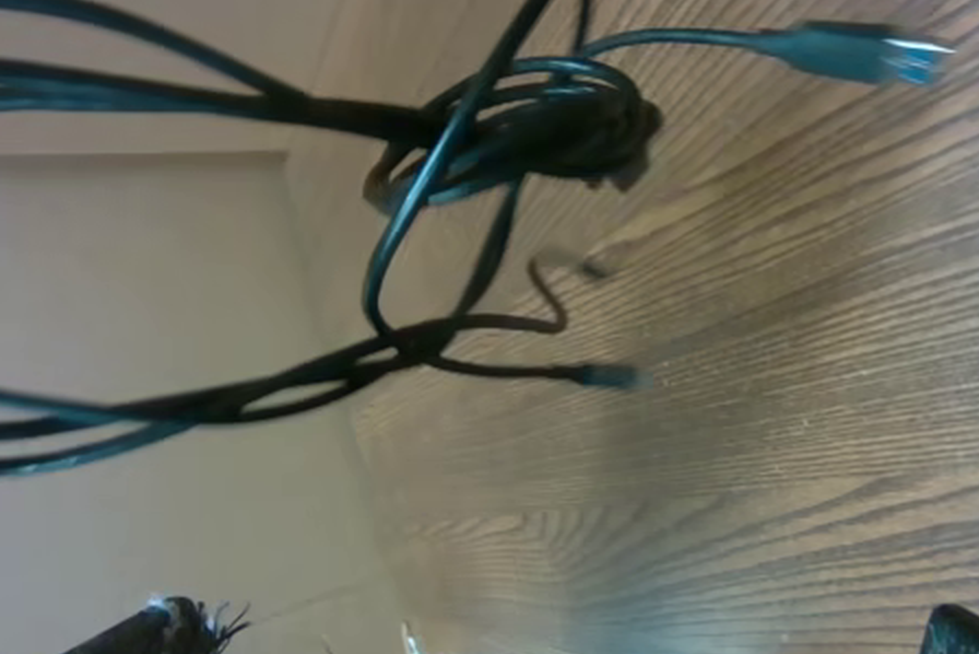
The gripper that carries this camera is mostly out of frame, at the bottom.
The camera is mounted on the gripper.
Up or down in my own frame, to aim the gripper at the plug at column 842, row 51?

up

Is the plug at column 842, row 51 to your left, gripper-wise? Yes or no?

no

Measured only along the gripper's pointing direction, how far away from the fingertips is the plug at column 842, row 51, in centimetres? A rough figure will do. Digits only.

24

